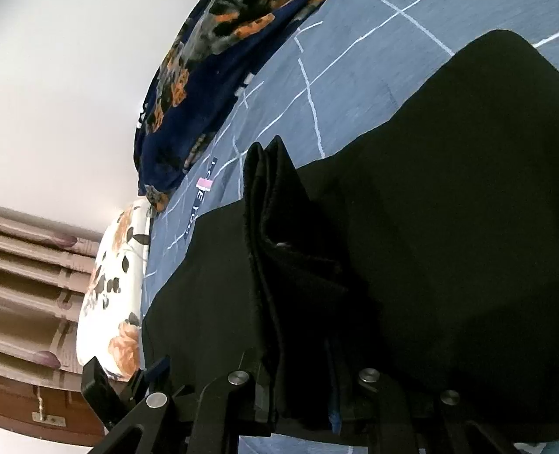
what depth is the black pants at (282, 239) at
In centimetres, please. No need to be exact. 11 centimetres
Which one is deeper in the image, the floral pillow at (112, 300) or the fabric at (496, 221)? the floral pillow
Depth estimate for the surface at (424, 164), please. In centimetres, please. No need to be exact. 11 centimetres
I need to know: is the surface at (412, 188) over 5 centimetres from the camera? yes
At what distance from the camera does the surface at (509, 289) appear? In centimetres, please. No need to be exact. 7 centimetres
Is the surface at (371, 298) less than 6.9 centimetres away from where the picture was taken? no
